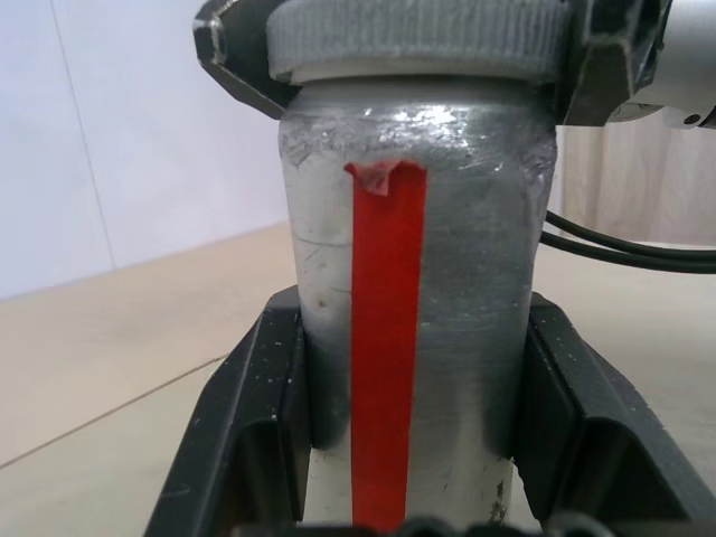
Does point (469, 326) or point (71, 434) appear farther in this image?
point (71, 434)

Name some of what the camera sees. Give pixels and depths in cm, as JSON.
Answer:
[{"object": "jar", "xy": [414, 281], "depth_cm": 6.1}]

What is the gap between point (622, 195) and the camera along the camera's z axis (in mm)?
833

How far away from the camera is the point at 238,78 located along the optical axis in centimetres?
6.6

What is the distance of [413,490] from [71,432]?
0.851ft

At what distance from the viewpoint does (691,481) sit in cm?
5.6

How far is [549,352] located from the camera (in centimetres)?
6.7

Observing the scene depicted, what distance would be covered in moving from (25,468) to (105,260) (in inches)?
17.44

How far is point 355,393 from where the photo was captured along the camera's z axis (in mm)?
68

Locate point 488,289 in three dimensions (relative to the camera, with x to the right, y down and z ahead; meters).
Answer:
(0.018, 0.003, 0.062)

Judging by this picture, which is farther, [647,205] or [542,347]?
[647,205]

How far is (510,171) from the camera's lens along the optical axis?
2.33 inches

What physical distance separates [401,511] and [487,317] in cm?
3.8

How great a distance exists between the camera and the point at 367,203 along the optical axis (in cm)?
6.0

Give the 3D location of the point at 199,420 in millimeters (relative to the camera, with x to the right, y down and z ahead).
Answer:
(-22, 21, 61)

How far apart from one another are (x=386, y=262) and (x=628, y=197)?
36.79 inches

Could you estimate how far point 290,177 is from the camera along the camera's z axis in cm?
6.7
